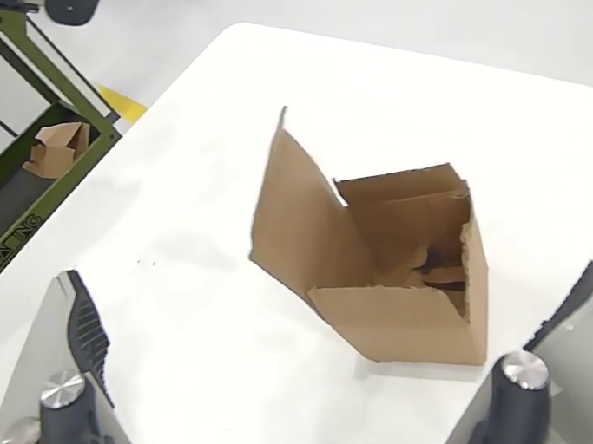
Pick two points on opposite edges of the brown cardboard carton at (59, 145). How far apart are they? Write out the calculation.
Physical span ≈ 14.2 cm
Edges: (45, 178), (70, 122)
Span in the image = √((70 − 45)² + (178 − 122)²) = 61 px
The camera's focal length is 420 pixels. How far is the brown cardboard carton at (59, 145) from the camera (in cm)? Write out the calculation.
Distance = focal length × physical span ÷ span in the image = 420 × 14.2 ÷ 61 = 97.8 cm
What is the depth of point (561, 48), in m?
1.05
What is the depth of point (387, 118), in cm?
40.7
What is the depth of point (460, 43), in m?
1.18
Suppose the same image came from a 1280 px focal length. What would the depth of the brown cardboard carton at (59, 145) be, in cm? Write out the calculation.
Distance = focal length × physical span ÷ span in the image = 1280 × 14.2 ÷ 61 = 298.0 cm
